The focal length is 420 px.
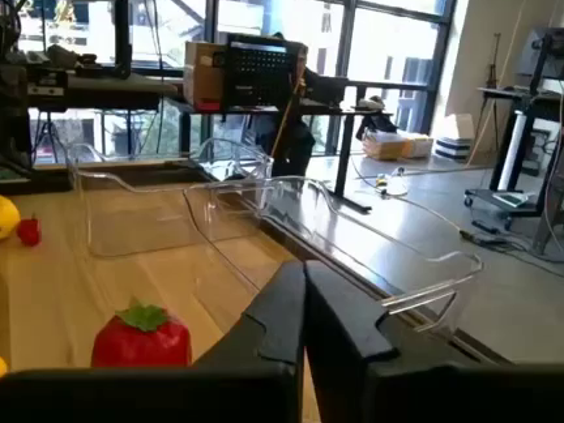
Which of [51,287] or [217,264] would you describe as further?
[217,264]

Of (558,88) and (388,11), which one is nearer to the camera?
(558,88)

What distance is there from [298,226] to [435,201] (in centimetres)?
344.4

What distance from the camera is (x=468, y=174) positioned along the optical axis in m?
4.831

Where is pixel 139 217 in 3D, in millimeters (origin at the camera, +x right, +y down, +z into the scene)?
(-212, 9, 620)

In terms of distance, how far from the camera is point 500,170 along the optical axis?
3768mm

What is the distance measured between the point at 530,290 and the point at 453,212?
1229 mm

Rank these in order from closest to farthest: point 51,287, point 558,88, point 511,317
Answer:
1. point 51,287
2. point 511,317
3. point 558,88

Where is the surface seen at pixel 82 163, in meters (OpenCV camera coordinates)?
(-0.382, -0.091, 0.796)

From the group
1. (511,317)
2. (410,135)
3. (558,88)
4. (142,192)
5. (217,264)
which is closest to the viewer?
(217,264)

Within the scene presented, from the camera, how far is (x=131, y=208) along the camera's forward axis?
25.62 inches

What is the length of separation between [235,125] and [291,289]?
355.6 centimetres

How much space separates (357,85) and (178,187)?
379.1 cm

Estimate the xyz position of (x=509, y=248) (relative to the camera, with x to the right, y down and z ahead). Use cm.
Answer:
(156.9, 25.6, 296.0)

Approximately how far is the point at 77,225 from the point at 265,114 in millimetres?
2204

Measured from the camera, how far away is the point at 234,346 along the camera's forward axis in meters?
0.063

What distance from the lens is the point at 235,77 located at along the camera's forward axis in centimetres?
246.4

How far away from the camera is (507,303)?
2.242m

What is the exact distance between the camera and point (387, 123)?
15.936ft

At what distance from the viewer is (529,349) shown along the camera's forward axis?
6.149 ft

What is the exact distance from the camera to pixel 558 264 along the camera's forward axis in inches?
109.46

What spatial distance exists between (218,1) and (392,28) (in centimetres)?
216.1
